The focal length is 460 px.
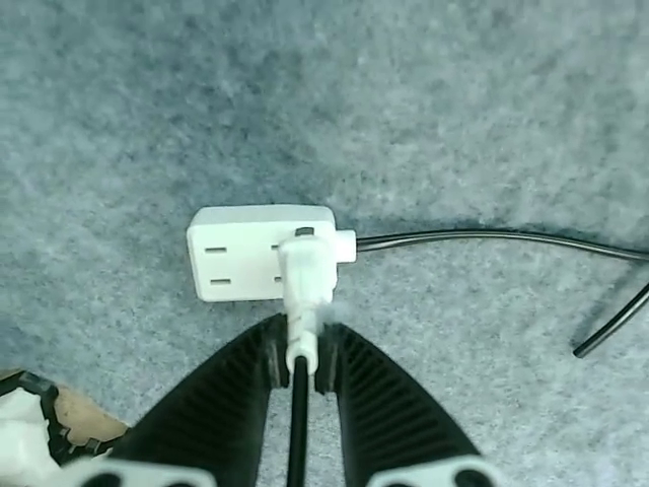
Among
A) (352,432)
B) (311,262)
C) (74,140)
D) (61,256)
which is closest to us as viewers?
(352,432)

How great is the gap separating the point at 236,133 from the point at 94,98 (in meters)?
0.045

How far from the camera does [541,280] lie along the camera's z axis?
176 millimetres

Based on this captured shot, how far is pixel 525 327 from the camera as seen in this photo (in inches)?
7.31

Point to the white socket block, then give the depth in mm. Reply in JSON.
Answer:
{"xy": [262, 253], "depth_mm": 152}

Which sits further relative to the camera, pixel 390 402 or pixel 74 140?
pixel 74 140

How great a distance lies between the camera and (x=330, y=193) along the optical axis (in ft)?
0.525

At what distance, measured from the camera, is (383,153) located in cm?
15.3

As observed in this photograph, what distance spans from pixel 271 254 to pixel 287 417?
0.092 meters

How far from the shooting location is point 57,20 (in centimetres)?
13.4

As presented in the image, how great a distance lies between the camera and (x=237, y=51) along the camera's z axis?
139 millimetres

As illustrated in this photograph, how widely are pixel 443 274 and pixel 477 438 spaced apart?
0.295 ft

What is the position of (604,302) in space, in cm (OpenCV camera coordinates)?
(10.5, 2.3, 18.0)

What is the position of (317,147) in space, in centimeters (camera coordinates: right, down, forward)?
(-0.6, -3.2, 15.3)

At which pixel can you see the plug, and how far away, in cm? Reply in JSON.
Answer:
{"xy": [306, 268], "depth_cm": 12.9}

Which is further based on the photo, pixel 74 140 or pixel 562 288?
pixel 562 288

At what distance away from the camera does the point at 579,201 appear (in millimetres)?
161

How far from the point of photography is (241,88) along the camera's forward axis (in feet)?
0.471

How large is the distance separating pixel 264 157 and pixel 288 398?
10.8 cm

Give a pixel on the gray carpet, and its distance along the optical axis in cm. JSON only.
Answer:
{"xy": [456, 101], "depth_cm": 14.6}
